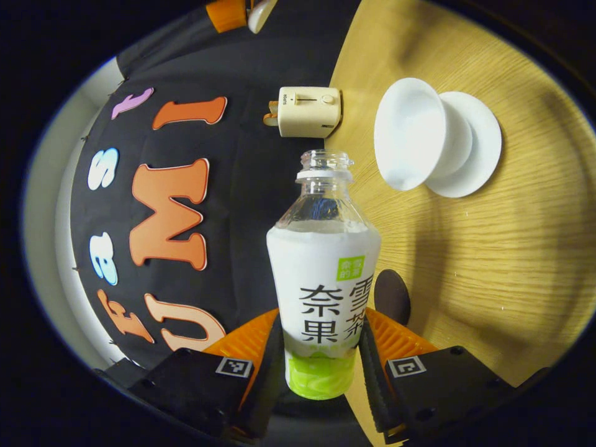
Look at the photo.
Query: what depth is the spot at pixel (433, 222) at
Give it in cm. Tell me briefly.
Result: The camera sees the spot at pixel (433, 222) at a depth of 14.0 centimetres.
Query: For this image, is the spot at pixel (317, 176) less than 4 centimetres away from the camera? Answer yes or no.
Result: no
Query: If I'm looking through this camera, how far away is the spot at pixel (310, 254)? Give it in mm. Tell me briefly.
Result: From where the picture was taken, the spot at pixel (310, 254) is about 78 millimetres away.
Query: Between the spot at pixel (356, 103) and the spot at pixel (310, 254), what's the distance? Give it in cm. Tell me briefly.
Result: From the spot at pixel (356, 103) to the spot at pixel (310, 254) it is 38.0 centimetres.
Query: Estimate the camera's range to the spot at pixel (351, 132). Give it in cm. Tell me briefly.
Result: Along the camera's viewing axis, the spot at pixel (351, 132) is 36.1 centimetres out.
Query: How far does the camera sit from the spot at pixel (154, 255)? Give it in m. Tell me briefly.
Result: The camera sees the spot at pixel (154, 255) at a depth of 0.489 metres.
